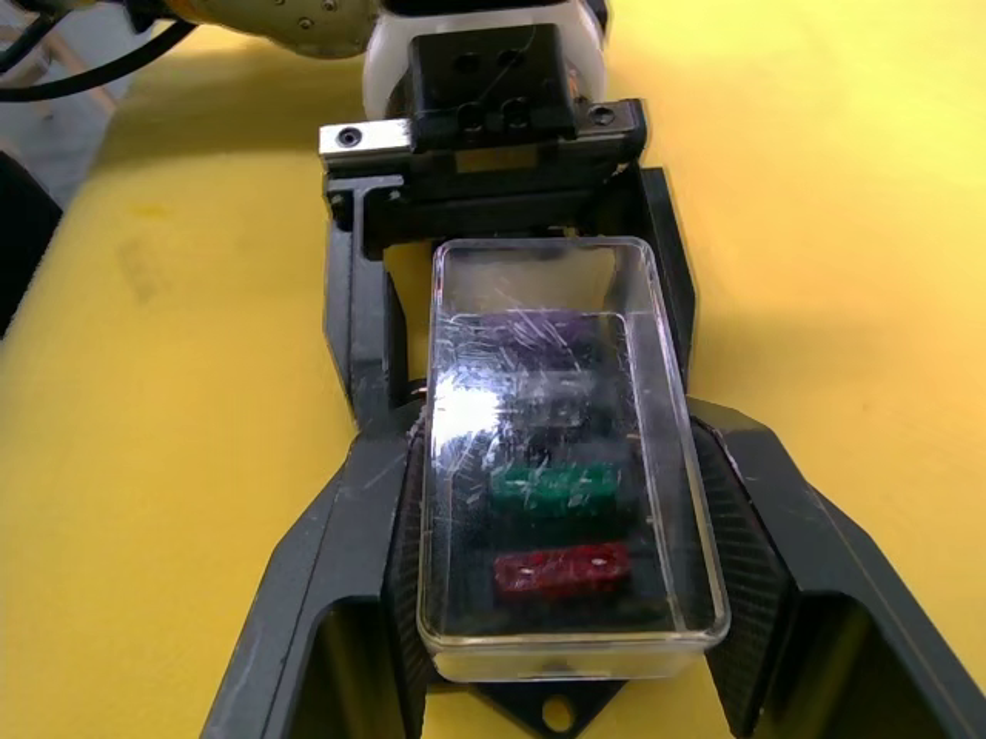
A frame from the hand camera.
**Question:** i need the depth for the red fuse
A) 0.075 meters
B) 0.035 meters
**Answer:** A

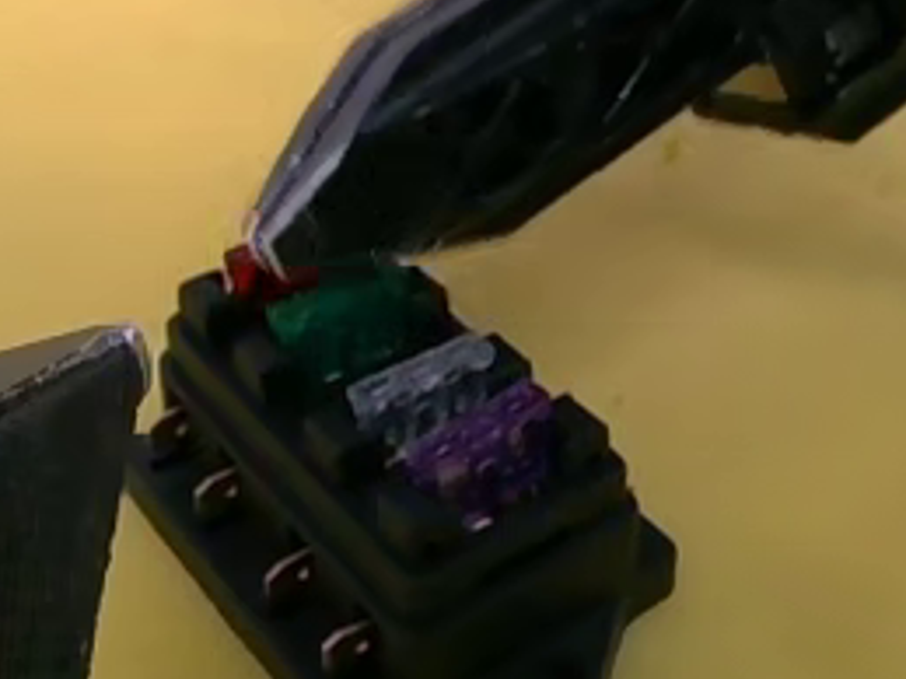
**Question:** i need the depth for the green fuse at column 351, row 327
A) 0.124 meters
B) 0.264 meters
C) 0.384 meters
D) 0.181 meters
**Answer:** D

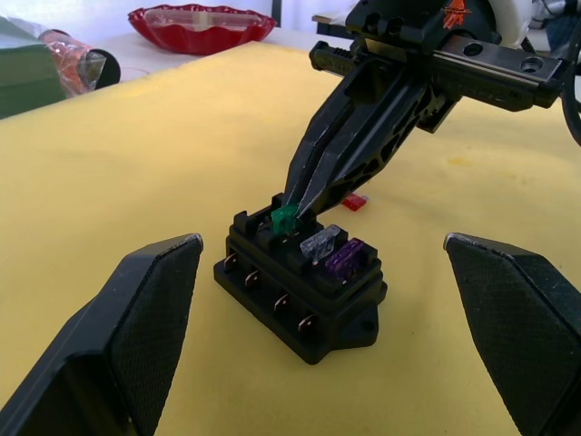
**Question:** i need the depth for the pale grey fuse at column 320, row 245
A) 0.141 meters
B) 0.080 meters
**Answer:** A

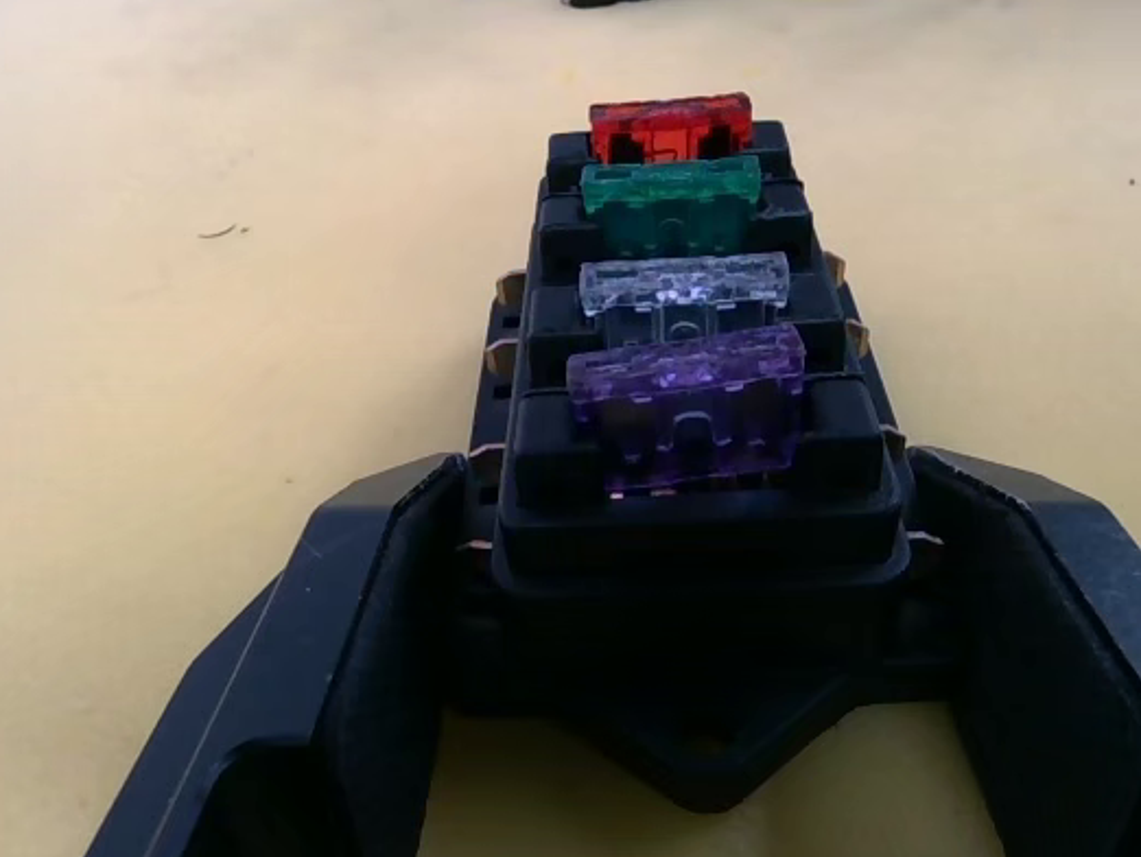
**Question:** i need the depth for the pinkish-purple fuse at column 702, row 407
A) 0.075 meters
B) 0.035 meters
**Answer:** A

